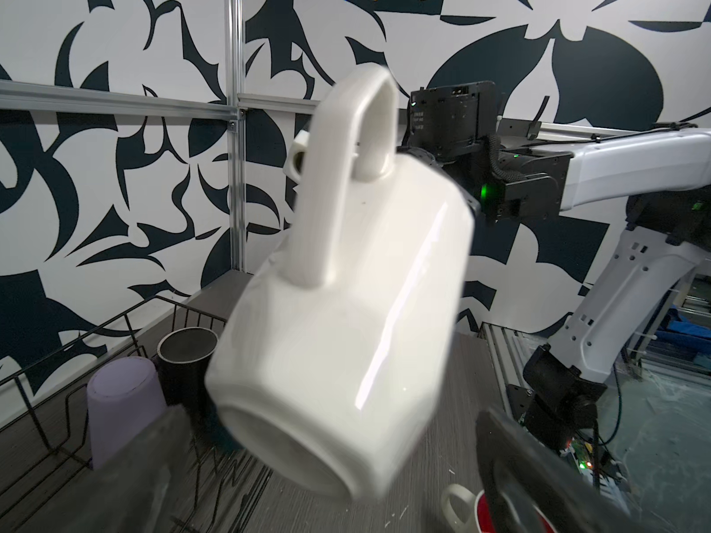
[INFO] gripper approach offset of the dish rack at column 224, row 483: 6.1 inches
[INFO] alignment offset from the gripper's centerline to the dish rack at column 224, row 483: Left 5.2 inches, down 13.1 inches
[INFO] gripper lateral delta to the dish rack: Left 5.2 inches
